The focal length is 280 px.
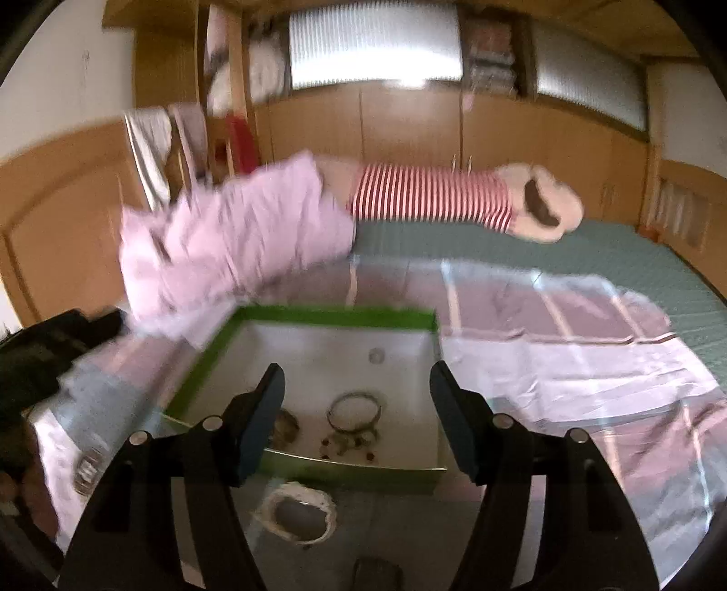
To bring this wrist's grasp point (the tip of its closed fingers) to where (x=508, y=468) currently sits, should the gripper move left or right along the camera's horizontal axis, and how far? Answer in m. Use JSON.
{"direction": "right", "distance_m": 0.036}

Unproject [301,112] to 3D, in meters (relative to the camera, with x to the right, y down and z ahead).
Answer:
(-0.228, -0.726, 0.923)

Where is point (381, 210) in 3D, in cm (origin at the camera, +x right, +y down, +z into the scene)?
(6.8, -26.2, 83.4)

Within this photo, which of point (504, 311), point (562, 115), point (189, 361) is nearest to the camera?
point (189, 361)

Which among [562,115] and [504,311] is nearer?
[504,311]

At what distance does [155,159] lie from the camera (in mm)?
521

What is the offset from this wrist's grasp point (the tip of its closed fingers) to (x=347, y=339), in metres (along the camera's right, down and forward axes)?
(-0.017, 0.022, 0.248)

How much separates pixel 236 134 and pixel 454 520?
119.8 centimetres

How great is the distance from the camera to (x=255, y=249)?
1.694ft

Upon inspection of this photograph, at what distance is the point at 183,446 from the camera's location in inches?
2.26

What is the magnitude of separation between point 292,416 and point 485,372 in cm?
24.3

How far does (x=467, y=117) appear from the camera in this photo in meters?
0.841

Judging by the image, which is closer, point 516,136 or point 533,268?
point 533,268

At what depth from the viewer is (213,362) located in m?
0.313

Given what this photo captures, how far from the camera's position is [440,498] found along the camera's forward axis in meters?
0.203

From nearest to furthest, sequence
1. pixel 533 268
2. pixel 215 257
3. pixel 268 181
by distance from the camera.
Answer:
pixel 215 257 → pixel 533 268 → pixel 268 181

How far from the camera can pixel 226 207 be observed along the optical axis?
54.5cm

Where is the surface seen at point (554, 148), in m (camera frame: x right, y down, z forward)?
(0.795, -0.600, 0.813)

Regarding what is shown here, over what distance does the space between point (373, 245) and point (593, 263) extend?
2.010 feet

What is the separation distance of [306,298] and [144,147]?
58.5cm

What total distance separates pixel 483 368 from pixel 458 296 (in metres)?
0.174

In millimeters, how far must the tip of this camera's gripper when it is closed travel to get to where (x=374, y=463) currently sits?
171

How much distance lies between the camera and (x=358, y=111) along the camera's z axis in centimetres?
89.9

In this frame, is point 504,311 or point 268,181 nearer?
point 504,311

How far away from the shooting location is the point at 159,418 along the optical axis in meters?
0.276

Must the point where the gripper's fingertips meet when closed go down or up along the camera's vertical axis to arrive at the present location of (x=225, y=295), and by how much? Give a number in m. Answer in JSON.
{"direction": "up", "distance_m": 0.038}

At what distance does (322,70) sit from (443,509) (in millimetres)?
1339
